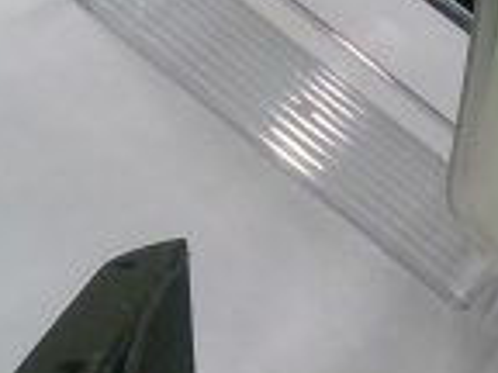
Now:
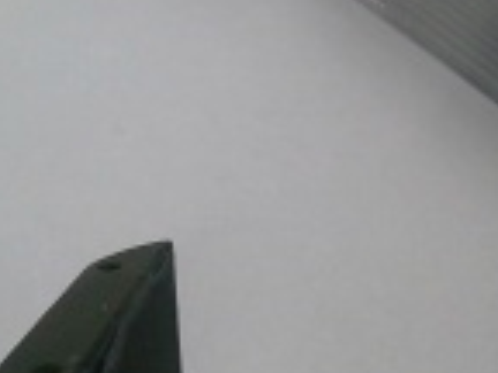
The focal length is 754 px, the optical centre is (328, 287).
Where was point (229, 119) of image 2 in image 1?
hidden
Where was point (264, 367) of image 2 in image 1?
out of view
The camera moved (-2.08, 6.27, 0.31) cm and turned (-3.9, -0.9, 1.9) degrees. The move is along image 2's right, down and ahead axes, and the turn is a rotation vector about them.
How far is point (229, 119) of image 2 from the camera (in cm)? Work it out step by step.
In image 1: hidden, so can't triangulate
Estimated depth ≈ 26.9 cm
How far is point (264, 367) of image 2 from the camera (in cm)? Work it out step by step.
In image 1: out of view, so can't triangulate
Estimated depth ≈ 21.7 cm
